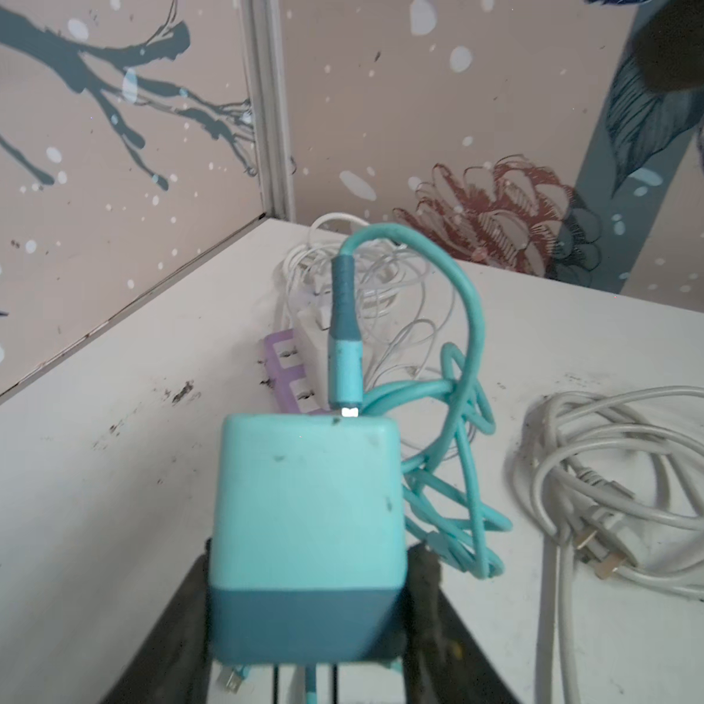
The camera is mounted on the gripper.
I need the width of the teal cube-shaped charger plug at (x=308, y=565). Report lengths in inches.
approximately 1.6 inches
